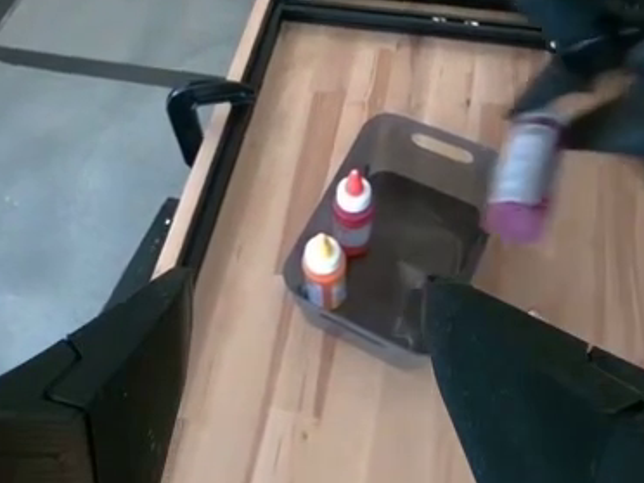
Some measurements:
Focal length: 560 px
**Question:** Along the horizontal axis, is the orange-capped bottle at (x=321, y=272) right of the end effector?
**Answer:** yep

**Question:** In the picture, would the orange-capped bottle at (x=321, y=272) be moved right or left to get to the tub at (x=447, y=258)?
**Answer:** right

